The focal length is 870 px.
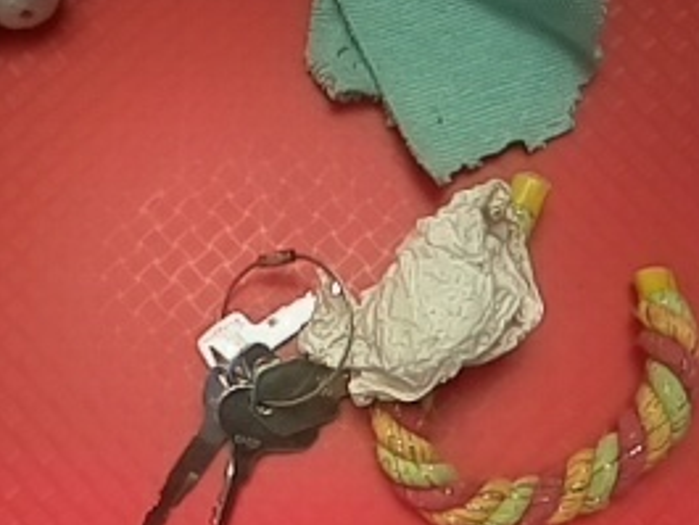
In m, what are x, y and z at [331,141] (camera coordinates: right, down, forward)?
(-0.006, -0.039, 0.291)

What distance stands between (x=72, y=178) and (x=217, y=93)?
5.5 centimetres

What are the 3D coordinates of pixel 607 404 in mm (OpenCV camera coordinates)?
(79, 43, 268)

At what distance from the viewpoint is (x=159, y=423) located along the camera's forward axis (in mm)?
264

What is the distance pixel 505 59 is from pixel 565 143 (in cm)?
3.3

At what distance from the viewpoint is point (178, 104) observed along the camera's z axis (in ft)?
0.96

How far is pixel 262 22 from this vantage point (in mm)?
301

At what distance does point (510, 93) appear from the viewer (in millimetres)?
284

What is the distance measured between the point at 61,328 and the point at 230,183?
2.80 inches

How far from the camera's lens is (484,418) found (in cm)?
26.5

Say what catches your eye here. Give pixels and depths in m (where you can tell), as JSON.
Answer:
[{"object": "folded teal cloth", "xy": [468, 27], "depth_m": 0.287}, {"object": "crumpled white paper wad", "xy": [441, 294]}, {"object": "multicoloured rope ring", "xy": [594, 476]}]

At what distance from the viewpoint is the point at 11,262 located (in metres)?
0.28

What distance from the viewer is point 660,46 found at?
30.2cm

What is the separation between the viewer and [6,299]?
0.27m

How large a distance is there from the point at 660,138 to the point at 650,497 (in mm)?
115
